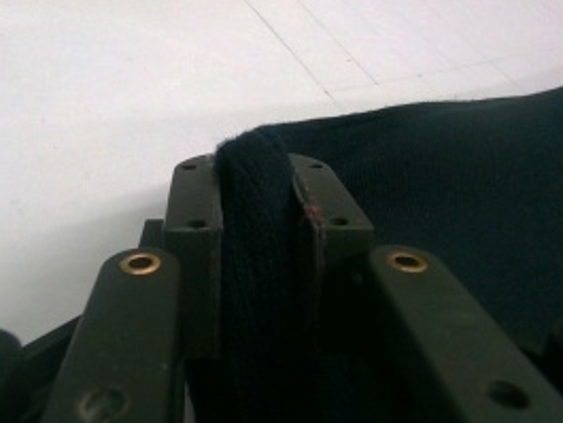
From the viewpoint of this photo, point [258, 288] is 94 millimetres away.
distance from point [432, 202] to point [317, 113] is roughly 54 millimetres
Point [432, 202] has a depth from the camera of 167 millimetres.
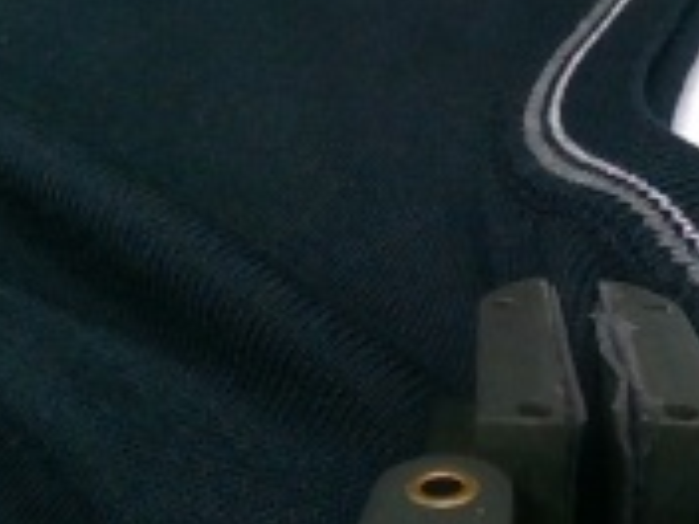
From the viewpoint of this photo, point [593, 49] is 192 millimetres away.
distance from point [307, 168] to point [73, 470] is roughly 79 millimetres
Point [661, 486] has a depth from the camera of 75 millimetres.
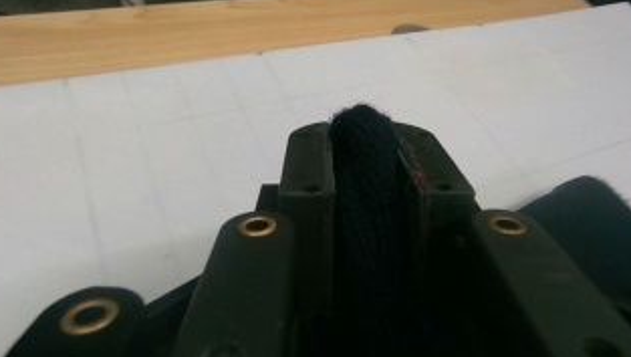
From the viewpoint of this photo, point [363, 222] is 93 millimetres away.
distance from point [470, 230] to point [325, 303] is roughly 32 millimetres
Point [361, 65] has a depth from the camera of 318 millimetres.
